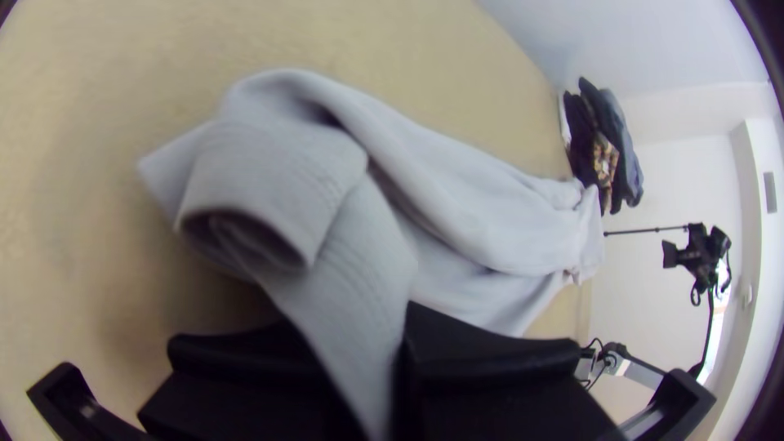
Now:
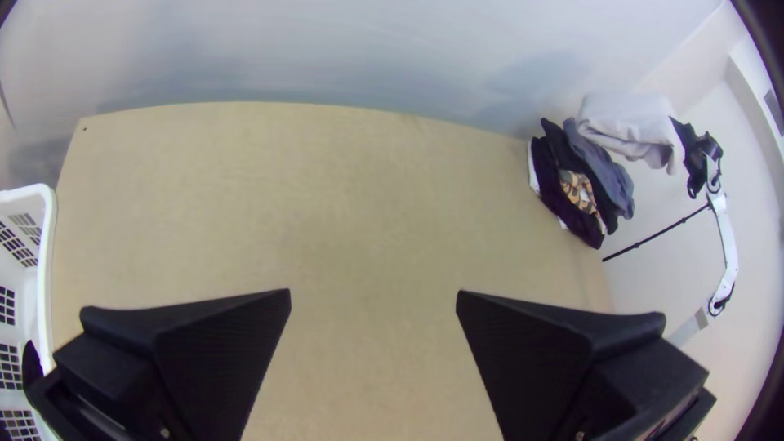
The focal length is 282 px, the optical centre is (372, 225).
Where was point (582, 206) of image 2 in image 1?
[601, 176]
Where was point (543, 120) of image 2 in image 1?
[582, 79]
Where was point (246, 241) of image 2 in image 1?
[252, 45]
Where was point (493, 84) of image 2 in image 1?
[546, 23]
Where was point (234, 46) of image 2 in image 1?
out of view
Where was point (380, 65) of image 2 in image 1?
out of view
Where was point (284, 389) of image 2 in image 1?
hidden
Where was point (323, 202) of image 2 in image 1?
[396, 39]
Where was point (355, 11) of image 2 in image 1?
out of view
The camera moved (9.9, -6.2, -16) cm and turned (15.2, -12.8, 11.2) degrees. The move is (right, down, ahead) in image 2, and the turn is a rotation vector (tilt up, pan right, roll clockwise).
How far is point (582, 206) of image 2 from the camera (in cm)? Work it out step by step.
Match in image 1: (601, 176)
Lens distortion: too large to triangulate
Depth by eye ≈ 55.7 cm
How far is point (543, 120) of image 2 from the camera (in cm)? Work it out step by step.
Match in image 1: (582, 79)
Lens distortion: too large to triangulate
Depth by eye ≈ 60.9 cm
